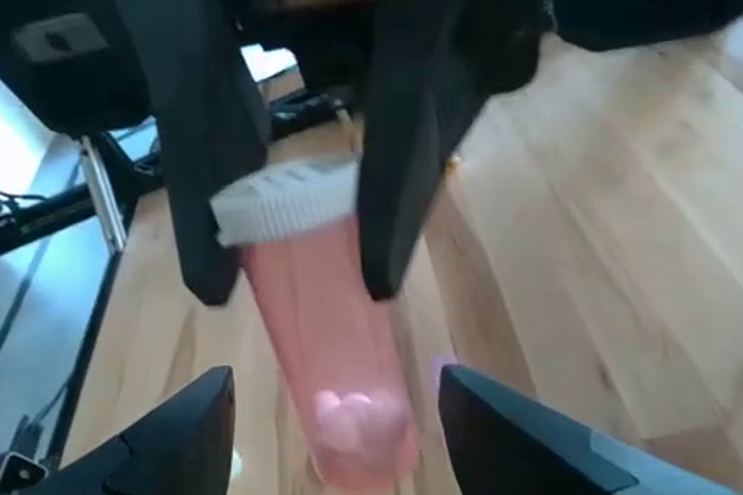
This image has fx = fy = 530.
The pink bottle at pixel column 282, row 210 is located 4.2 centimeters from the end effector's fingertips.
